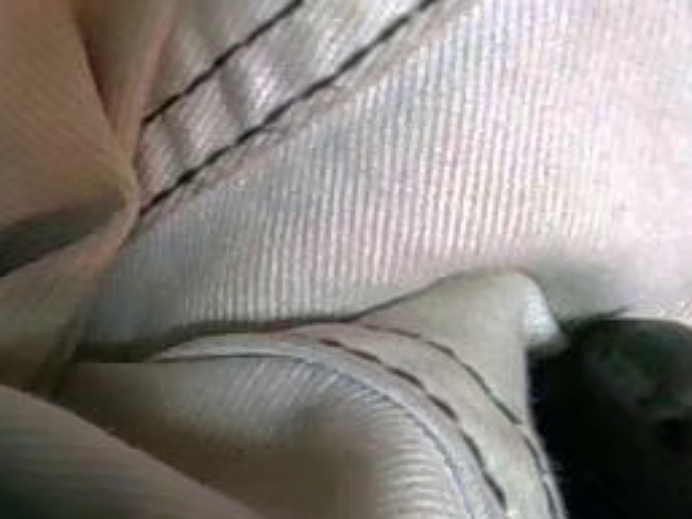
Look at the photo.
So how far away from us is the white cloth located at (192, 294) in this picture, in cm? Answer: 8.5 centimeters
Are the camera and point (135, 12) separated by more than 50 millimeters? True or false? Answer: True
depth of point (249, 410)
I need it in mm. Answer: 79 millimeters
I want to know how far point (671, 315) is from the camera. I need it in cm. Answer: 9.8 centimeters
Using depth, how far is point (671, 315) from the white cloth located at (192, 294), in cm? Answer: 4.1 centimeters
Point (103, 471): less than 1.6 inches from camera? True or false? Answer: False
